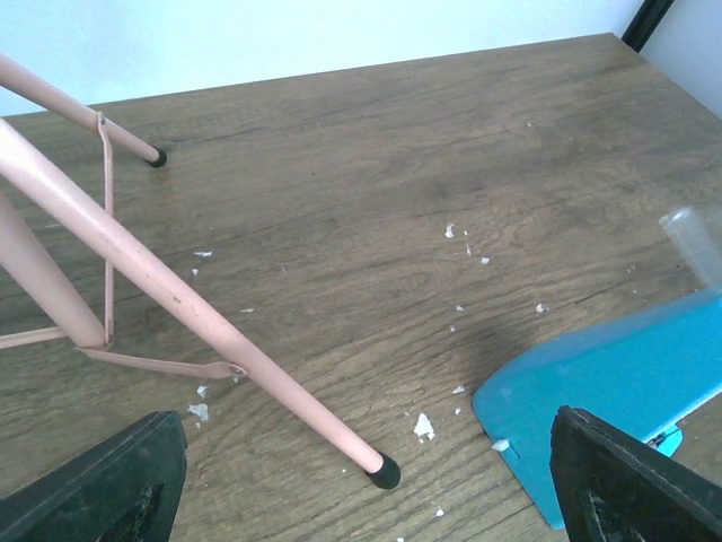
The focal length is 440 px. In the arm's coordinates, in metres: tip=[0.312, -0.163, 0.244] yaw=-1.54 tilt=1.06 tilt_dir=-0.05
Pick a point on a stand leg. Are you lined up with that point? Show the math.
Stand leg: at (26, 168)
Spot straight below the gripper: (324, 538)
Gap right in the image ~ -0.109 m
Gap up in the image ~ 0.082 m
Image right, in the arm's axes = (cos(yaw), sin(yaw)) = (cos(-1.54), sin(-1.54)) = (0.031, -1.000)
Image up, in the arm's axes = (-sin(yaw), cos(yaw)) = (1.000, 0.031)
Move = gap right * image right + gap up * image up = -0.109 * (0.031, -1.000) + 0.082 * (1.000, 0.031) = (0.079, 0.112) m
New position = tip + move = (0.312, -0.163) + (0.079, 0.112) = (0.391, -0.051) m
Distance to move = sqrt(0.079**2 + 0.112**2) = 0.137 m
Lined up (within 0.02 m)? 0.137 >= 0.02, so no
